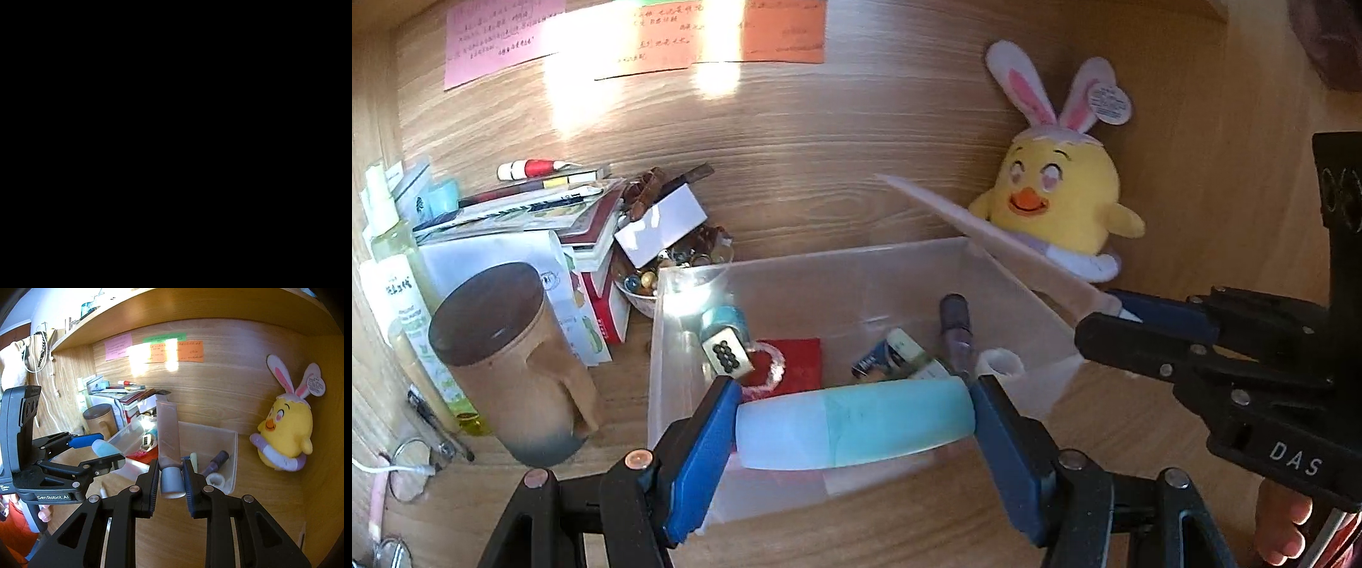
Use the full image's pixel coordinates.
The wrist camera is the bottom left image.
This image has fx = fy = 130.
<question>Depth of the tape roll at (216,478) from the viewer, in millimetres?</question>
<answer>230 millimetres from the camera.</answer>
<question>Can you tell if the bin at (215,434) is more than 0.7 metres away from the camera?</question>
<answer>No</answer>
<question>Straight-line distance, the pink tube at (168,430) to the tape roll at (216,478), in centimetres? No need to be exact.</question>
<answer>~15 centimetres</answer>
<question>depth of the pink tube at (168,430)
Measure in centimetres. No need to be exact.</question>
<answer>That's 15 centimetres.</answer>
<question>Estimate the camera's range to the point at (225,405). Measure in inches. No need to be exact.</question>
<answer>It's 14 inches away.</answer>
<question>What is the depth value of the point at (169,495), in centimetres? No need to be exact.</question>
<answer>10 centimetres from the camera.</answer>
